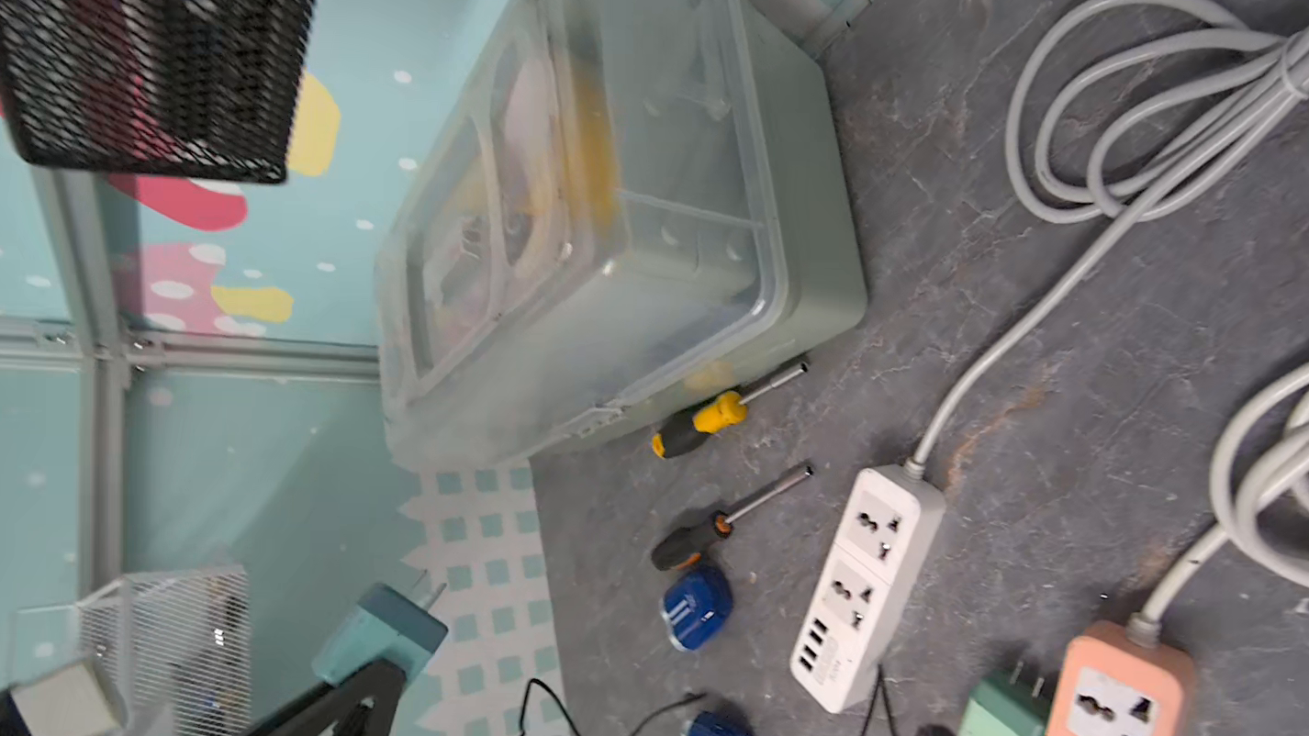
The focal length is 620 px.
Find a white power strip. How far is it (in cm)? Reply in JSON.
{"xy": [894, 509], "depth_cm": 38.6}
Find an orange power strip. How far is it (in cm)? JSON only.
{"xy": [1121, 704], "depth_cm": 29.3}
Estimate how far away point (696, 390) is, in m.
0.50
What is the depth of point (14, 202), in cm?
48.3
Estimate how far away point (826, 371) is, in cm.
46.2
